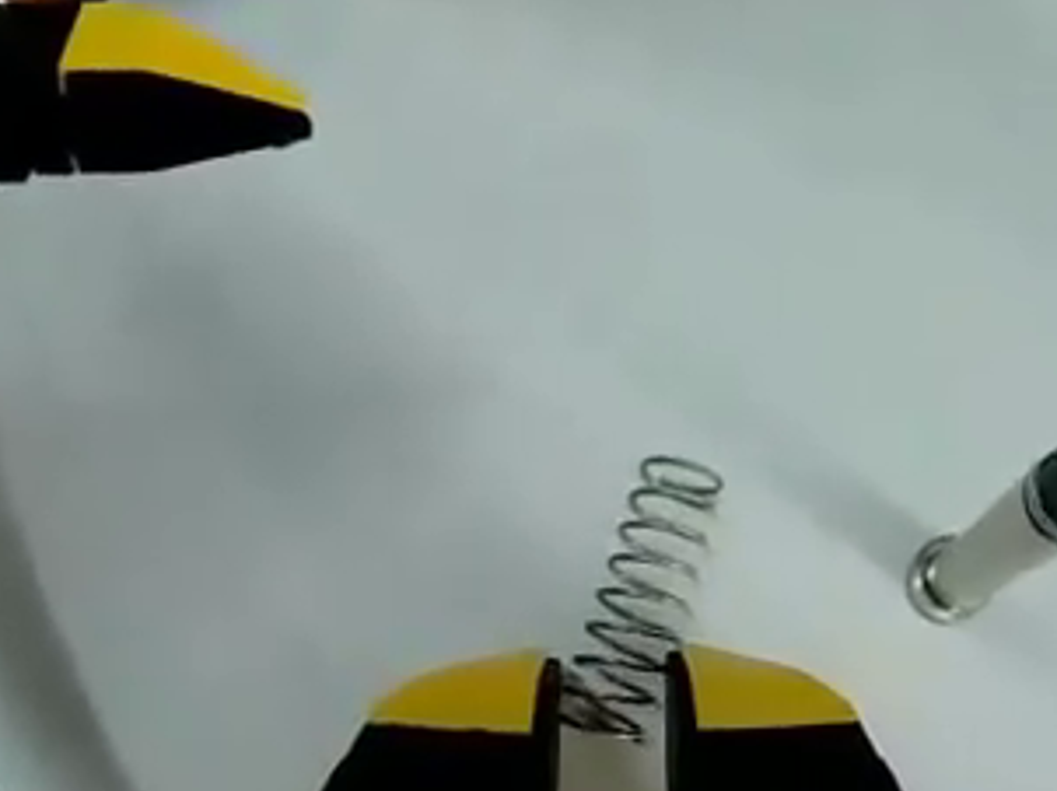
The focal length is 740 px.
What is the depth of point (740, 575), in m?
0.129
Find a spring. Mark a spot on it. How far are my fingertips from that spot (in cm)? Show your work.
Where the fingertips would meet: pixel (610, 673), depth ~ 12.5 cm
Spring: pixel (645, 607), depth ~ 12.9 cm
Forward = object depth - fingertip depth = 12.9 - 12.5 = 0.4 cm
Right of the fingertips ~ 0.6 cm
Down from the fingertips ~ -1.2 cm
Straight-line distance = sqrt(forward**2 + right**2 + down**2) = sqrt(0.4**2 + 0.6**2 + (-1.2)**2) = 1.4 cm
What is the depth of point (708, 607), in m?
0.127
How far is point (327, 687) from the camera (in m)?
0.130
